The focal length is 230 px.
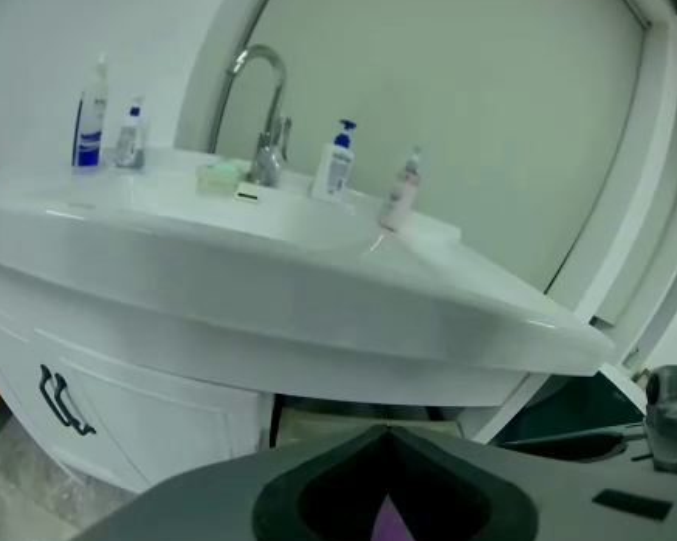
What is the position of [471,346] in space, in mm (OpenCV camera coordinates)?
(85, 47, 127)

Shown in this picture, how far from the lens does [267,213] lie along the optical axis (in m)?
0.457

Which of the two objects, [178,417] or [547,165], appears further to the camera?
[547,165]

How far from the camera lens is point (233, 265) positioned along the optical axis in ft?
0.349

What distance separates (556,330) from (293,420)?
283mm

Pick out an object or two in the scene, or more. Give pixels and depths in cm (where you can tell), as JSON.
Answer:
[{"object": "dark handle", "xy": [64, 397]}, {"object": "faucet", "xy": [267, 161], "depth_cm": 46.5}]

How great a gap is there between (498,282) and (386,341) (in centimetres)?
29.3

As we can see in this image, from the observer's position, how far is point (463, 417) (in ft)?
0.891

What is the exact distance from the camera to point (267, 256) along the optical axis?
0.106 m

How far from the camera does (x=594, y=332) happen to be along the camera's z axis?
157 millimetres

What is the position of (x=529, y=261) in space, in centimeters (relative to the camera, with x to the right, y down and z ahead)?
(83.7, -7.4, 83.6)

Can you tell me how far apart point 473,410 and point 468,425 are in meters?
0.026

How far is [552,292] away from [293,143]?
51.35 inches

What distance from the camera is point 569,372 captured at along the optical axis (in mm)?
146

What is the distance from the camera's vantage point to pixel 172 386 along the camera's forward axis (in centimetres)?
18.1

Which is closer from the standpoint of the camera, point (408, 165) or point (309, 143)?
point (408, 165)

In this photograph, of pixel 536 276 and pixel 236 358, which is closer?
pixel 236 358

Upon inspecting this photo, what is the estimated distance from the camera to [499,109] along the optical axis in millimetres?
617
